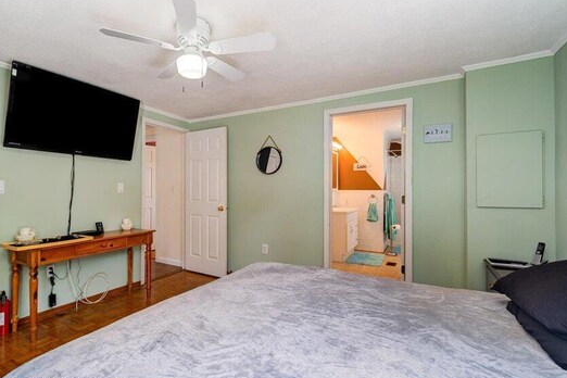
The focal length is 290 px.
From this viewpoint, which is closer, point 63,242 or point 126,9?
point 126,9

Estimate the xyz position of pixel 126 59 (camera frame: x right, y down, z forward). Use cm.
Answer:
(-132, -109, 230)

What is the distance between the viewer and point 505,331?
1.31m

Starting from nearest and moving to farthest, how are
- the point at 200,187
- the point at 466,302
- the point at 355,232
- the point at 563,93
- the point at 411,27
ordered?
the point at 466,302, the point at 411,27, the point at 563,93, the point at 200,187, the point at 355,232

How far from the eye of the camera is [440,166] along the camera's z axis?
3000mm

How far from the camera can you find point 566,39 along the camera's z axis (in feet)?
7.25

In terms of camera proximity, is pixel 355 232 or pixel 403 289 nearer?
pixel 403 289

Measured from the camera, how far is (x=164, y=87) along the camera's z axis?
2970 millimetres

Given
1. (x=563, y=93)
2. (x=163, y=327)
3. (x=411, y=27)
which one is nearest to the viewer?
(x=163, y=327)

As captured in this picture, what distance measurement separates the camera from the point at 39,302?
2.66 m

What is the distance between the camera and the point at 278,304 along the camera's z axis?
1500mm

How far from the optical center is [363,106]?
10.8 feet

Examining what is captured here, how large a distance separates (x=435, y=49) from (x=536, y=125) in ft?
3.50

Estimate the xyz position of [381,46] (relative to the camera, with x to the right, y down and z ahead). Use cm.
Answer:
(73, -108, 223)

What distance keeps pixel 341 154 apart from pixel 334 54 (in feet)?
12.5

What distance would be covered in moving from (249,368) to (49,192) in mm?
2846

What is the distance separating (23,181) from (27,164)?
0.17 m

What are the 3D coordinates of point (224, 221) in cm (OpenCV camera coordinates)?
(-84, 44, 404)

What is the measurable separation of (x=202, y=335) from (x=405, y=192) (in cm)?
258

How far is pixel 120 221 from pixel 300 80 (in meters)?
2.64

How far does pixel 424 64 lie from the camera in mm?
2610

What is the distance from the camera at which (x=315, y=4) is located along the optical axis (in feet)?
5.51

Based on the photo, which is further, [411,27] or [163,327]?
[411,27]
